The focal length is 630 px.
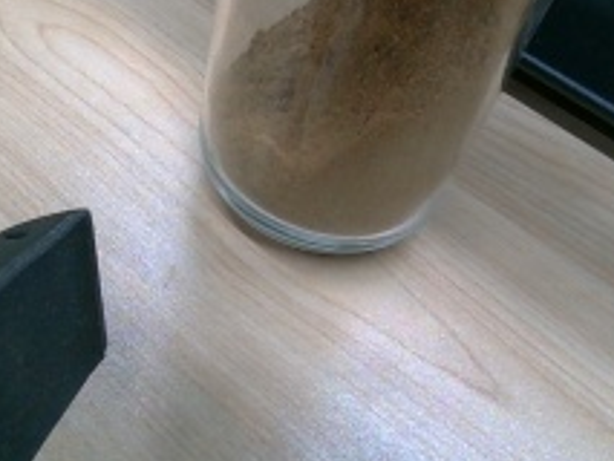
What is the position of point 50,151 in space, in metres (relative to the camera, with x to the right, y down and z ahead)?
(-0.045, -0.014, 0.112)

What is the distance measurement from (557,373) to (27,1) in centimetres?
13.1

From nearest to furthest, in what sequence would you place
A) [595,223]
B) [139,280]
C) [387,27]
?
[387,27], [139,280], [595,223]

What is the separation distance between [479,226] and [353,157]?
4.5cm

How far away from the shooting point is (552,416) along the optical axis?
0.323 feet

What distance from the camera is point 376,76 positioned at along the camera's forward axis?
0.255 ft

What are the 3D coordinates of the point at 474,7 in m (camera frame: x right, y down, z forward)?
(0.019, -0.025, 0.069)

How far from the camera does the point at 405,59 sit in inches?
2.96

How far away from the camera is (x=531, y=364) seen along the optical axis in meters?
0.104

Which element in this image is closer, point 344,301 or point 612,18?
point 344,301

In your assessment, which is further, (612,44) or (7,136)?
(612,44)

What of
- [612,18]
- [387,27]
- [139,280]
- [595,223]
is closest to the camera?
[387,27]

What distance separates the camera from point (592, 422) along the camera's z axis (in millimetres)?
99

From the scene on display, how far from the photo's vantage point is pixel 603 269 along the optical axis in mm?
122

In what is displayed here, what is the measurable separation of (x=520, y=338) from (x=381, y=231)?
0.100 feet

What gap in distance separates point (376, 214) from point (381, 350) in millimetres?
21

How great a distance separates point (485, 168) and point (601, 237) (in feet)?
0.092

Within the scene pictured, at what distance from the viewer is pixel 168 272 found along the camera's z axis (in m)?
0.101

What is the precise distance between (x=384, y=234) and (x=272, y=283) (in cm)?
2.0

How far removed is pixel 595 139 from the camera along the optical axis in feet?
0.493

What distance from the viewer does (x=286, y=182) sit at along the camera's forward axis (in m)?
0.096

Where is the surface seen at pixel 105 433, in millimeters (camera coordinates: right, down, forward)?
(-26, 26, 84)
